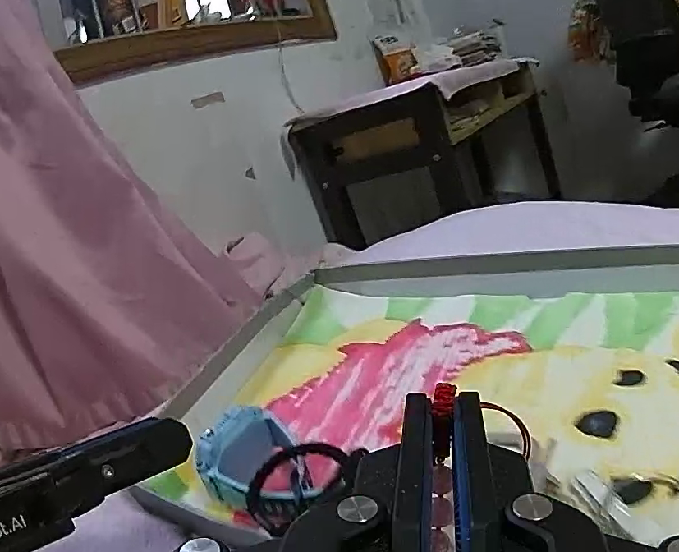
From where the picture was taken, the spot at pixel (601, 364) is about 256 millimeters away.
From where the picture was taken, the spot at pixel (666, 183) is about 1632 millimeters away.
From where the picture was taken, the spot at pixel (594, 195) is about 1948 millimeters away.
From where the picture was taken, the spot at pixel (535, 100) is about 1853 millimeters away.
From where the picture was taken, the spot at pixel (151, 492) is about 233 millimeters away.
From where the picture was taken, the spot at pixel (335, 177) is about 1198 millimeters away.
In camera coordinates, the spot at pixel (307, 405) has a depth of 320 millimeters.
